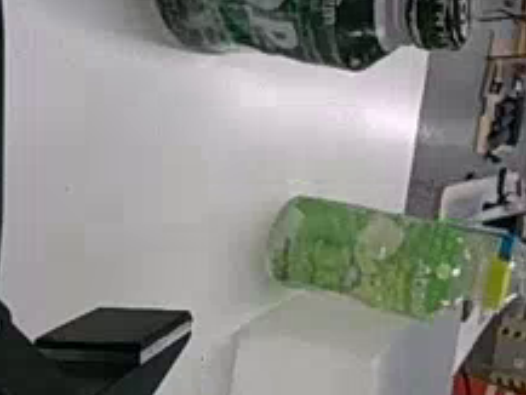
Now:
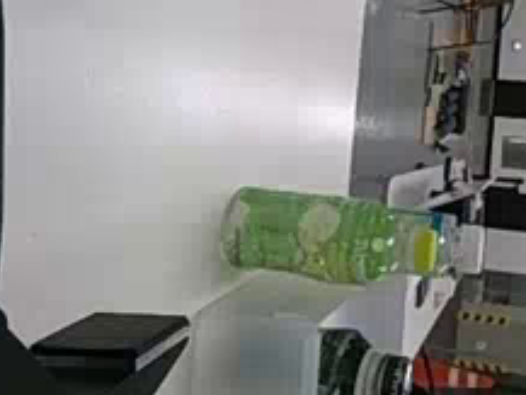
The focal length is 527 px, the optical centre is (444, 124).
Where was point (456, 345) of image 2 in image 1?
[494, 360]
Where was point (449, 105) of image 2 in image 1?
[504, 116]
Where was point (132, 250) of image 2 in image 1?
[170, 259]
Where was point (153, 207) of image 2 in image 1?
[198, 211]
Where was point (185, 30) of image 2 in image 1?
hidden
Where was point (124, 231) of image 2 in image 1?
[163, 237]
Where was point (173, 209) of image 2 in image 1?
[219, 214]
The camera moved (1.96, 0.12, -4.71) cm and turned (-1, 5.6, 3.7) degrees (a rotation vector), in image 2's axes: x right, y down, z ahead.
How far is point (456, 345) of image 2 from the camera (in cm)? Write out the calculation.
In image 1: (494, 360)
Lens distortion: small
With the camera's turn undone = (494, 360) rotated by (1, -5.6, -3.7) degrees = (457, 346)
Parallax in x = 457 − 456 = 1 px, too small to triangulate
Depth ≈ 829.4 cm
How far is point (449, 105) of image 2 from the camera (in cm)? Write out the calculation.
In image 1: (504, 116)
Lens distortion: small
With the camera's turn undone = (504, 116) rotated by (1, -5.6, -3.7) degrees = (451, 105)
Parallax in x = 451 − 449 = 2 px, too small to triangulate
Depth ≈ 557.5 cm
